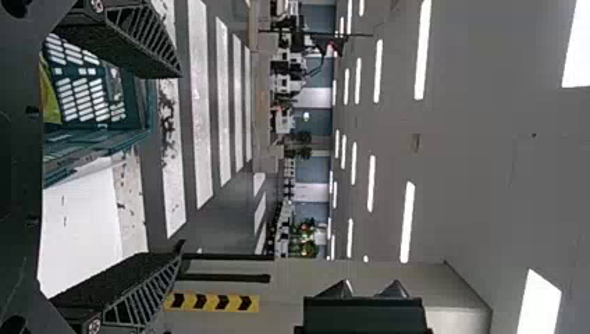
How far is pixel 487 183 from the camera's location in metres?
2.52

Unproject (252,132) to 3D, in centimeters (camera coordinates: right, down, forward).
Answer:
(-93.6, -71.7, 663.6)

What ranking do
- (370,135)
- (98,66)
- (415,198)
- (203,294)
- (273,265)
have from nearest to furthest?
(98,66)
(203,294)
(273,265)
(415,198)
(370,135)

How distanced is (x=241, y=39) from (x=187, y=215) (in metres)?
3.60

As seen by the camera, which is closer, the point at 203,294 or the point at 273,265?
the point at 203,294

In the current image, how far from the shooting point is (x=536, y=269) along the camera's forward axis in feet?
6.45

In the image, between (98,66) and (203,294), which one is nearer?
(98,66)

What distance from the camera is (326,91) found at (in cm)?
1240.5

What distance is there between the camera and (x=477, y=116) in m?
2.69

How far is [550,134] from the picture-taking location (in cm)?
187.9

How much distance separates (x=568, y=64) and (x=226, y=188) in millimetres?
3872

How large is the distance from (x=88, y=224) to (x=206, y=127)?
3096 mm

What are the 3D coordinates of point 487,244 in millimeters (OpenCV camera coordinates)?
(1599, 655, 2486)

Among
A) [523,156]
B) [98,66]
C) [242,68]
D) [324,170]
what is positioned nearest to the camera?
[98,66]

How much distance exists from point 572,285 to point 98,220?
2330 mm

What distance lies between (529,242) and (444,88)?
1.93 m

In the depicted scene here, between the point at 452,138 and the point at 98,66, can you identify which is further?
the point at 452,138

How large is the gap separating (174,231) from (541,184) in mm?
2831

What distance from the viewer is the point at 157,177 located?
2.40 metres

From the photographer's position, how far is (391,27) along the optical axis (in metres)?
5.44

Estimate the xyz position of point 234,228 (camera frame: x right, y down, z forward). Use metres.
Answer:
(-1.009, 1.055, 5.018)

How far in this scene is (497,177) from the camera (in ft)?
7.84

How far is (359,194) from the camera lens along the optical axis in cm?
787.3
